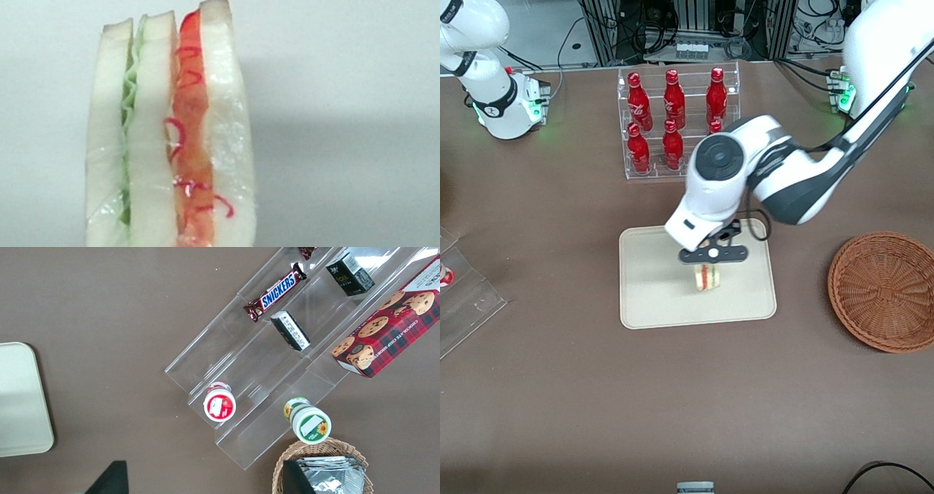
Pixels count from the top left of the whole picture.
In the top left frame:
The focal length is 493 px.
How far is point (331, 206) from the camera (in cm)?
34.6
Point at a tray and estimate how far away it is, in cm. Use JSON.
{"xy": [370, 117], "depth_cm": 33.3}
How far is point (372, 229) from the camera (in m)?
0.351
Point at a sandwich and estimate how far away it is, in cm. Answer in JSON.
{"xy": [170, 206], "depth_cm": 12.3}
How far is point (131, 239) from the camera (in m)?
0.121
